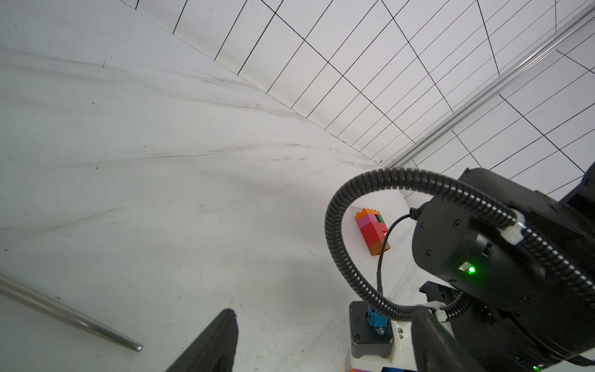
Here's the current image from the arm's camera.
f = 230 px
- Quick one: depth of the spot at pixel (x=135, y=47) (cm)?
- 34.7 cm
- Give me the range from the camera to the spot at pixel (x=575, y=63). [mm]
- 587 mm
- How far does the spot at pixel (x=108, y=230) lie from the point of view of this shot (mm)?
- 208 mm
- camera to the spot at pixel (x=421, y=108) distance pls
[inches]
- 28.5 in
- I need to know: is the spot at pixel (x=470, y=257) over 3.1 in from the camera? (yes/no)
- yes
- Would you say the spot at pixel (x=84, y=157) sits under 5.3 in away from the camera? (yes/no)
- no
